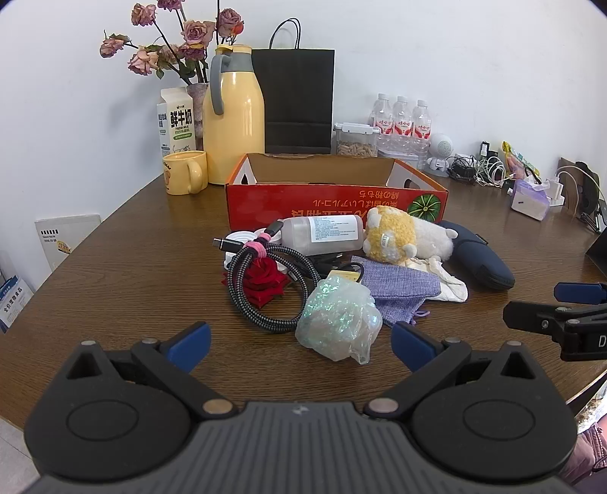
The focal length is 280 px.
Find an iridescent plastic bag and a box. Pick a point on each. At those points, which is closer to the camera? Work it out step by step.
Iridescent plastic bag: at (340, 323), depth ≈ 19.1 cm
Box: at (266, 187), depth ≈ 36.2 cm
Comparison: 19.1 < 36.2
Answer: iridescent plastic bag
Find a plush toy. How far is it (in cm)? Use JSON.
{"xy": [395, 235], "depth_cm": 27.6}
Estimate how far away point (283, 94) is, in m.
0.628
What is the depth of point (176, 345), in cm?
10.1
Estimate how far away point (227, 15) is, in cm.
44.9
